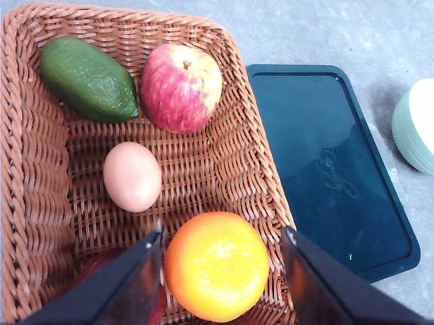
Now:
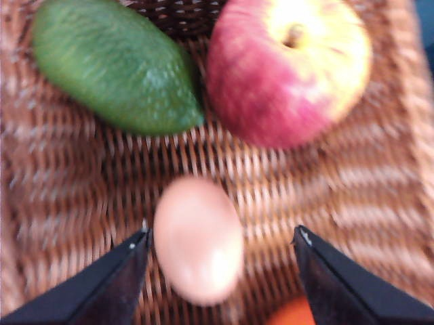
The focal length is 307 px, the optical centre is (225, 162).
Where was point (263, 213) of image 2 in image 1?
[174, 178]
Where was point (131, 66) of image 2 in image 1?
[101, 71]
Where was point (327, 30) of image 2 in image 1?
[201, 63]
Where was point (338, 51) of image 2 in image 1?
[206, 71]
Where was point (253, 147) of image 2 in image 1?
[169, 139]
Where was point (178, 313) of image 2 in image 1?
[114, 242]
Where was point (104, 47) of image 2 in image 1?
[86, 60]
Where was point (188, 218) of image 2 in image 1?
[128, 157]
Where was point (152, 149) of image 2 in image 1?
[101, 136]
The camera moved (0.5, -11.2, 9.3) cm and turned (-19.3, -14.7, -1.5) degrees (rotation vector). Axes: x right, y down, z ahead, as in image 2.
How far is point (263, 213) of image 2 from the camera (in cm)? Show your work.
Same point in image 1: (174, 178)
Lens distortion: small
With the camera's turn undone = (174, 178) rotated by (19.3, 14.7, 1.5) degrees = (255, 72)
Disparity in y = 72 - 213 = -141 px
Pixels from centre = 72 - 162 = -90 px
Depth = (focal length * move down - pixels from centre * move ahead) / disparity = (307 * (-11.2) - (-90) * 9.3) / (-141) = (-3438.4 - (-837)) / (-141) = -2601.4 / (-141) = 18.4 cm
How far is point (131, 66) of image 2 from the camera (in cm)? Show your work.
Same point in image 1: (101, 71)
Lens distortion: small
With the camera's turn undone = (101, 71) rotated by (19.3, 14.7, 1.5) degrees = (177, -50)
Disparity in y = -50 - 66 = -116 px
Pixels from centre = -50 - 162 = -212 px
Depth = (focal length * move down - pixels from centre * move ahead) / disparity = (307 * (-11.2) - (-212) * 9.3) / (-116) = (-3438.4 - (-1971.6)) / (-116) = -1466.8 / (-116) = 12.6 cm
